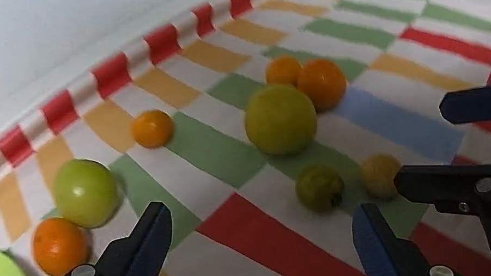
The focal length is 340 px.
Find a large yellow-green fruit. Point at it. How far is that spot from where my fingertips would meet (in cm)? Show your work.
Where the fingertips would meet: pixel (260, 209), depth ≈ 13.1 cm
Large yellow-green fruit: pixel (282, 116), depth ≈ 21.5 cm
Forward = object depth − fingertip depth = 21.5 − 13.1 = 8.4 cm
Right of the fingertips ≈ 1.3 cm
Down from the fingertips ≈ -3.8 cm
Distance = √(forward² + right² + down²) = √(8.4² + 1.3² + (-3.8)²) = 9.3 cm
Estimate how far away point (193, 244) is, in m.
0.195
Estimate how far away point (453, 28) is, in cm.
33.4
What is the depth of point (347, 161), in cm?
22.3
